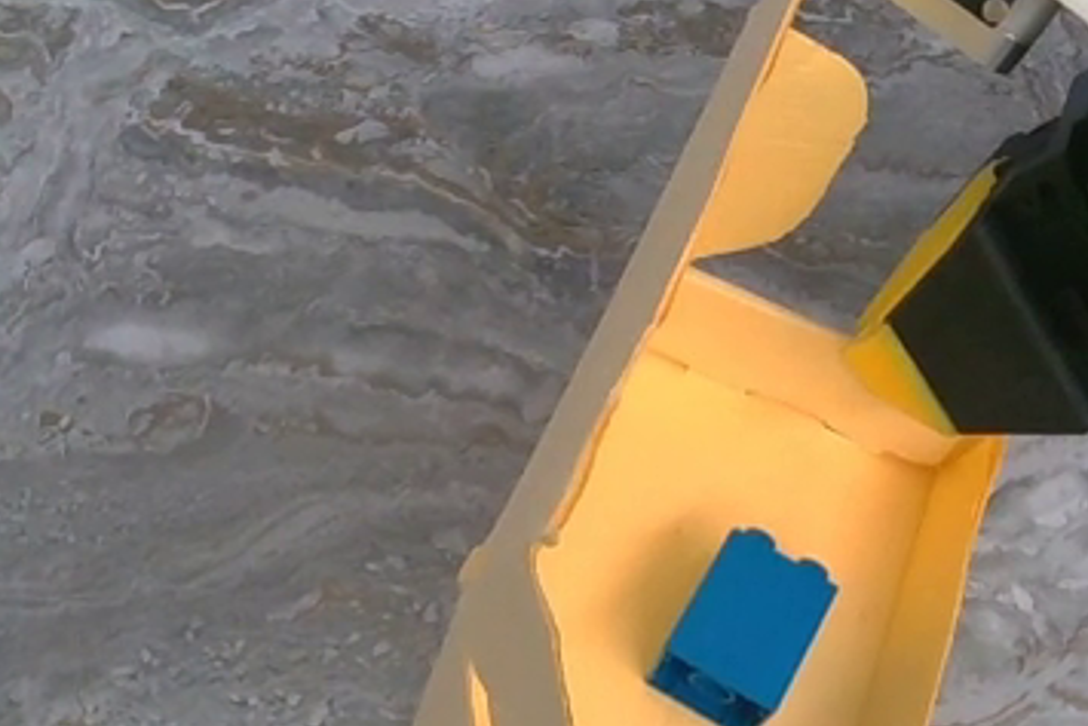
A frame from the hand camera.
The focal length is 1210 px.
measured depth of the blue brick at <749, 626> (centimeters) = 29.8
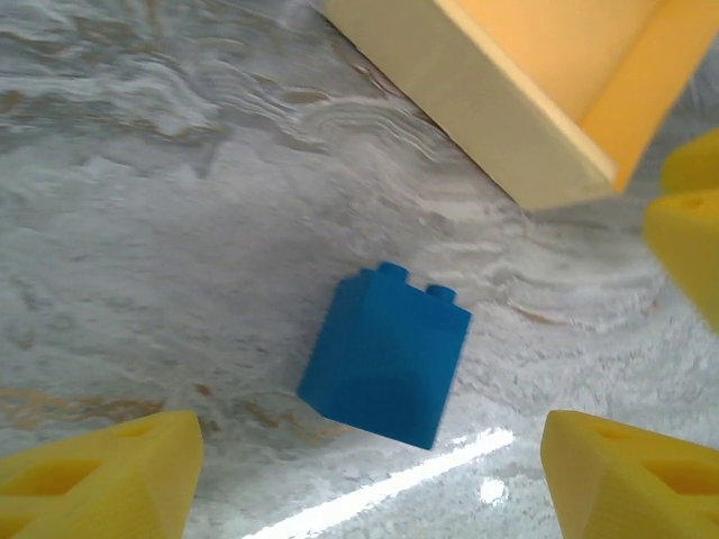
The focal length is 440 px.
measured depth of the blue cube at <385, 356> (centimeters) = 11.2
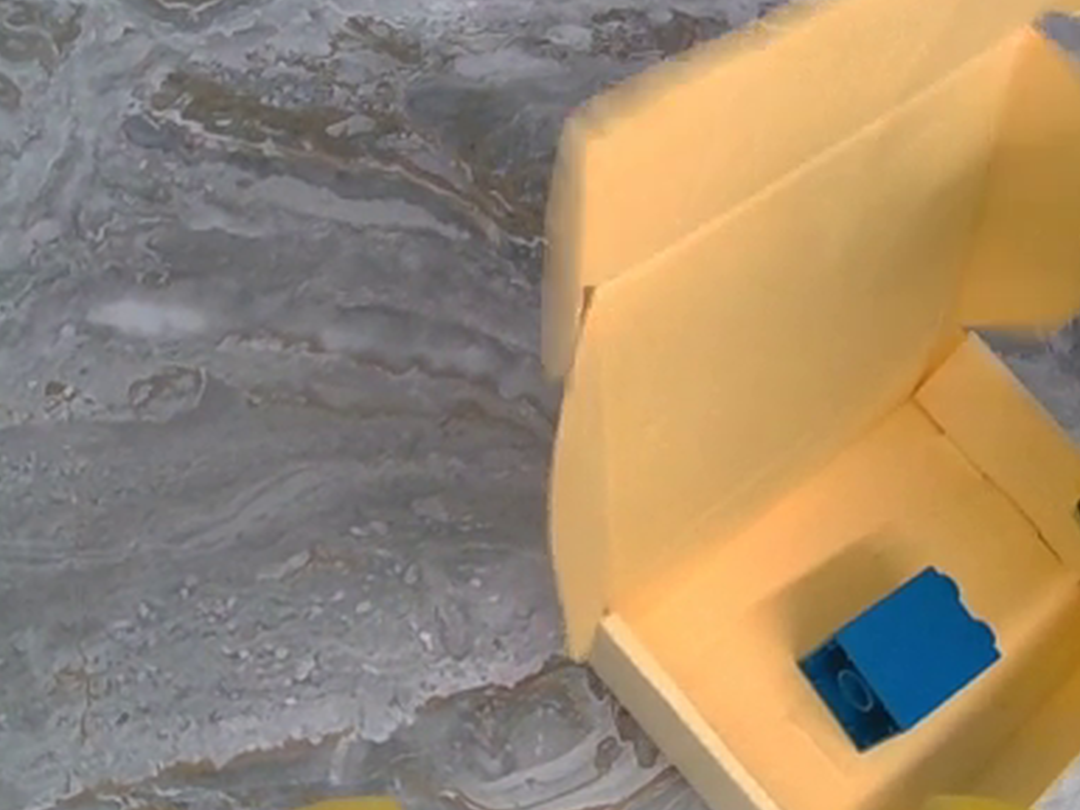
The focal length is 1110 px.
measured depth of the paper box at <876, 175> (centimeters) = 24.5
